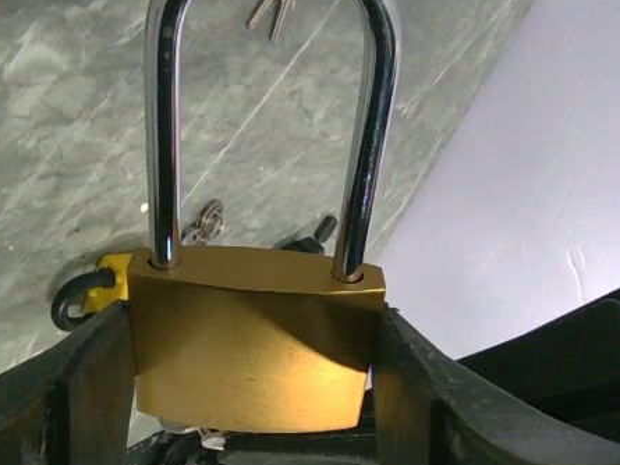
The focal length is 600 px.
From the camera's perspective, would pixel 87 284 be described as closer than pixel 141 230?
Yes

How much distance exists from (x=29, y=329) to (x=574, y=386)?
24.4 centimetres

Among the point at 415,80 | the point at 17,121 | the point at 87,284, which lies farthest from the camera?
the point at 415,80

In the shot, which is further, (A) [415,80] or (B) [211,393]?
(A) [415,80]

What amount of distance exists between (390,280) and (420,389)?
2.412ft

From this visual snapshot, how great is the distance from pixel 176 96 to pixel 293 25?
235 mm

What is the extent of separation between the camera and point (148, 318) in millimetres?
129

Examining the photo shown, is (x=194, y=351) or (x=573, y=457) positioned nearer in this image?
(x=573, y=457)

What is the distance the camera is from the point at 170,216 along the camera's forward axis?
0.401 ft

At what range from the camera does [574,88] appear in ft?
2.336

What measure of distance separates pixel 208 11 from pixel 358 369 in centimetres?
19.2

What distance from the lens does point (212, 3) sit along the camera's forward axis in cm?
26.7

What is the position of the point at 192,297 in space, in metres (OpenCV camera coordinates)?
(-0.025, 0.014, 0.127)

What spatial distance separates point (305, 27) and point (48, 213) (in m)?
0.175

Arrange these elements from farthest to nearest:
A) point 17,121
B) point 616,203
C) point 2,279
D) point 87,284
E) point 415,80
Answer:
point 616,203 → point 415,80 → point 87,284 → point 2,279 → point 17,121

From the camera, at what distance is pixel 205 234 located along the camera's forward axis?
1.218 ft

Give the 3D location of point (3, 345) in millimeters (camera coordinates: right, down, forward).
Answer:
(-147, 54, 280)

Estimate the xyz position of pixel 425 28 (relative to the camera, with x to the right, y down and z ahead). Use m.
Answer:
(0.089, -0.159, 0.475)

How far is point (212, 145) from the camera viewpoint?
1.077 ft

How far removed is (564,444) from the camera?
68 millimetres

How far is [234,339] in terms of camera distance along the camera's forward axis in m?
0.131

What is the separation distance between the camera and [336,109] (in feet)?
1.400

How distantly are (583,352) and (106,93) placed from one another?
0.199 meters
